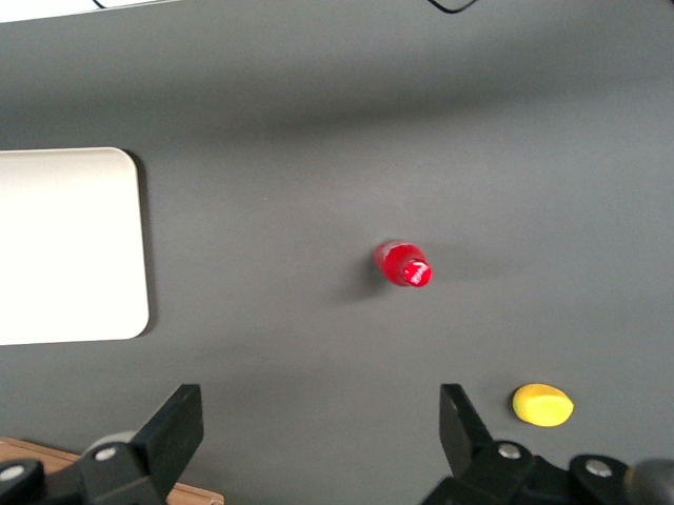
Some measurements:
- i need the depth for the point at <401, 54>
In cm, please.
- 57 cm
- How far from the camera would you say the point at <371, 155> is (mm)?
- 582 mm
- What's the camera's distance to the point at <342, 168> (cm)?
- 58 cm
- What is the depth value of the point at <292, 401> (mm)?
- 607 mm
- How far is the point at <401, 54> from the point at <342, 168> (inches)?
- 7 in
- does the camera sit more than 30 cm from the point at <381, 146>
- yes
